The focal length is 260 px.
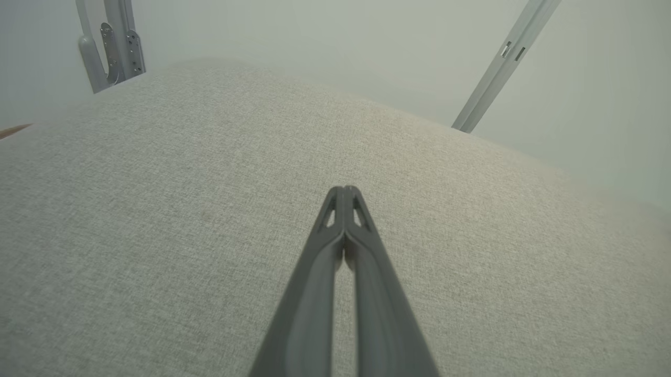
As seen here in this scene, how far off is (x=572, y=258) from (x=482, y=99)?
1.952 ft

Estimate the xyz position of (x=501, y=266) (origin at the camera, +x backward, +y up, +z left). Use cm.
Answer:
(-21.0, -7.1, -13.7)

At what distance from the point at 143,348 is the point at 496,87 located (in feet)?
2.79

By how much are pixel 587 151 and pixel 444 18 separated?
2.190 feet

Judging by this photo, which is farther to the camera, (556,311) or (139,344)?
(556,311)

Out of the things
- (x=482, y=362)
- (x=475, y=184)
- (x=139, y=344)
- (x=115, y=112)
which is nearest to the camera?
(x=139, y=344)

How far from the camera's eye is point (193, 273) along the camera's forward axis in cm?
14.7

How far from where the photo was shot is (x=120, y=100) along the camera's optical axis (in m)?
0.24

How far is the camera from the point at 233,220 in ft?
0.58

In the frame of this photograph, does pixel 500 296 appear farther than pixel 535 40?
No

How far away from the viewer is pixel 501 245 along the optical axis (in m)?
0.23

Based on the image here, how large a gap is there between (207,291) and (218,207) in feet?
0.19

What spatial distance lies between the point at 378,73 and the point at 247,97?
48.6 centimetres

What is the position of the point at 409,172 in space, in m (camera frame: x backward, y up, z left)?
(-0.269, 0.009, -0.076)

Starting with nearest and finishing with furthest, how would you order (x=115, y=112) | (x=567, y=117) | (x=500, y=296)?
(x=500, y=296) < (x=115, y=112) < (x=567, y=117)

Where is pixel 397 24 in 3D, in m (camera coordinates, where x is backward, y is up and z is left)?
(-0.604, 0.373, -0.145)

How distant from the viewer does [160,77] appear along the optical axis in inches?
11.50

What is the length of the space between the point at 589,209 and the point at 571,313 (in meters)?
0.21

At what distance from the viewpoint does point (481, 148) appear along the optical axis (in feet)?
1.22

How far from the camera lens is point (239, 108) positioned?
0.28 m

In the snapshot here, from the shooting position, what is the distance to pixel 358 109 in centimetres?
35.5

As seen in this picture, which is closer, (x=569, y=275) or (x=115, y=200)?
(x=115, y=200)

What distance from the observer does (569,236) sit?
0.27 m
